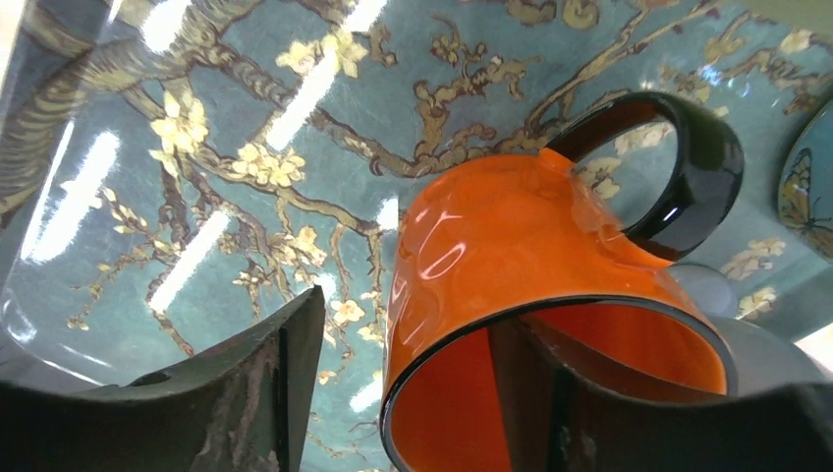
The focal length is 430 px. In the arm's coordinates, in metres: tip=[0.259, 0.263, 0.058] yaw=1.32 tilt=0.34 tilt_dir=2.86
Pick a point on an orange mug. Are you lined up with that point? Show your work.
Orange mug: at (516, 248)
Going straight down, the gripper lands at: (405, 297)
Error right in the picture ≈ 0.027 m
Error up in the picture ≈ 0.041 m
Picture right, in the arm's axes = (cos(yaw), sin(yaw)) = (cos(1.32), sin(1.32)) = (0.248, 0.969)
Picture up, in the arm's axes = (-sin(yaw), cos(yaw)) = (-0.969, 0.248)
Move = error right · picture right + error up · picture up = 0.027 · (0.248, 0.969) + 0.041 · (-0.969, 0.248) = (-0.033, 0.036) m
Goal = tip + move = (0.259, 0.263) + (-0.033, 0.036) = (0.226, 0.299) m
Length of the move = √((-0.033)² + 0.036²) = 0.049 m
Lined up (within 0.02 m)? 0.049 ≥ 0.02, so no
